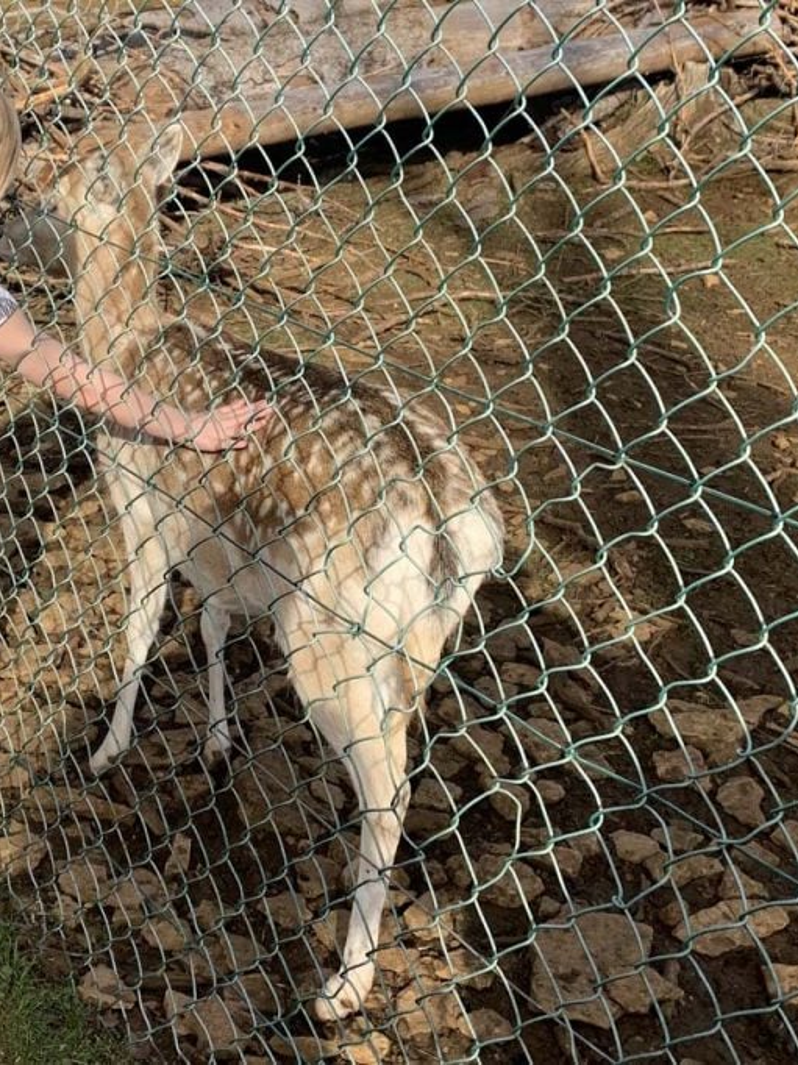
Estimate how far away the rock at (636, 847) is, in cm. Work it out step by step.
Opposite edges: (612, 843), (663, 854)
Real size ≈ 15.1 cm
Apparent size = √((663 - 612)² + (854 - 843)²) = 52 px
Focal length ≈ 1320 px
Distance = focal length · real size / apparent size = 1320 · 15.1 / 52 = 383.3 cm
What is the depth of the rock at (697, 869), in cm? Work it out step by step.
Opposite edges: (671, 876), (720, 860)
Real size ≈ 14.5 cm
Apparent size = √((720 - 671)² + (876 - 860)²) = 52 px
Distance = focal length · real size / apparent size = 1320 · 14.5 / 52 = 368.1 cm
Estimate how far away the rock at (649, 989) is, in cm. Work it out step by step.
Opposite edges: (606, 985), (683, 996)
Real size ≈ 19.9 cm
Apparent size = √((683 - 606)² + (996 - 985)²) = 78 px
Distance = focal length · real size / apparent size = 1320 · 19.9 / 78 = 336.8 cm
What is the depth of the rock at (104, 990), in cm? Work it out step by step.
Opposite edges: (90, 968), (130, 1009)
Real size ≈ 14.8 cm
Apparent size = √((130 - 90)² + (1009 - 968)²) = 57 px
Distance = focal length · real size / apparent size = 1320 · 14.8 / 57 = 342.7 cm
